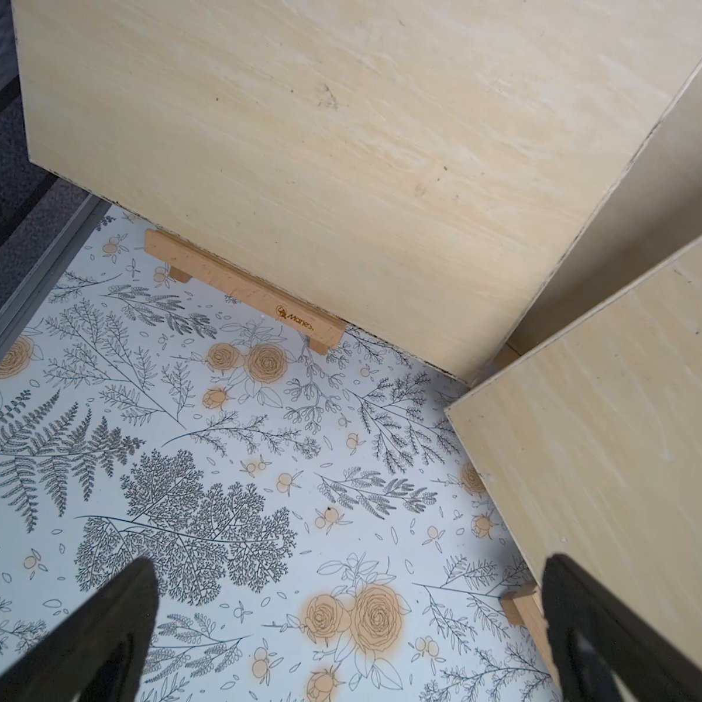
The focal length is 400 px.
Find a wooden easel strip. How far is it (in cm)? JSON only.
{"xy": [248, 288], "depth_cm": 34.4}
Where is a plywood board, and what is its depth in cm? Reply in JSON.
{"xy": [685, 447], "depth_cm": 22.5}
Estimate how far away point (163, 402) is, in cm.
34.3
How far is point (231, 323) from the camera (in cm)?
39.0
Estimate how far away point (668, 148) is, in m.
0.277
